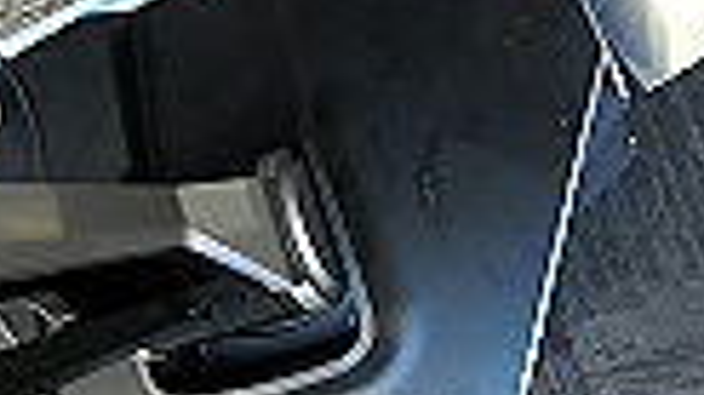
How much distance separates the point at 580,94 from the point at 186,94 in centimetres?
36.8

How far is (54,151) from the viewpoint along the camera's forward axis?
0.51 metres

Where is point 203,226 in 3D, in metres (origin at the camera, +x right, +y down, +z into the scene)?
(-0.080, 0.015, 0.265)

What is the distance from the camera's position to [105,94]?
50.1cm

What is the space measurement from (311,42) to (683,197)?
0.48m

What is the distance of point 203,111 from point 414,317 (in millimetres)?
290

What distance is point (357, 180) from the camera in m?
0.41

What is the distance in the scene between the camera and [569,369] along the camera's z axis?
643 mm

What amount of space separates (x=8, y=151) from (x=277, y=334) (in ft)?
1.20

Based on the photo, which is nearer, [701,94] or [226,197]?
[226,197]

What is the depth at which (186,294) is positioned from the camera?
0.25 m

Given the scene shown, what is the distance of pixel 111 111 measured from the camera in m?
0.50

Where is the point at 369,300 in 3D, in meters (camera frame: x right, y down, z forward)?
(0.012, 0.077, 0.375)

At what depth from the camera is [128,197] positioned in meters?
0.22

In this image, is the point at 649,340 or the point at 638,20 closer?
the point at 638,20

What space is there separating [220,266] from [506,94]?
24.8cm

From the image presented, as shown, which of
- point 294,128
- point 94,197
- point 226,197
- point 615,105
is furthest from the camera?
point 294,128

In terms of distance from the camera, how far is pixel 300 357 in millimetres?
422

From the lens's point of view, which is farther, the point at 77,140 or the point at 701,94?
the point at 701,94

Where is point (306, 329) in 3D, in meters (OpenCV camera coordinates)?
(-0.040, 0.115, 0.436)

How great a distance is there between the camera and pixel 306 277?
333 mm

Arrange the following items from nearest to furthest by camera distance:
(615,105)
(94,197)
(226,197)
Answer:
(94,197), (226,197), (615,105)

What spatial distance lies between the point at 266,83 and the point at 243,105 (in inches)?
1.25
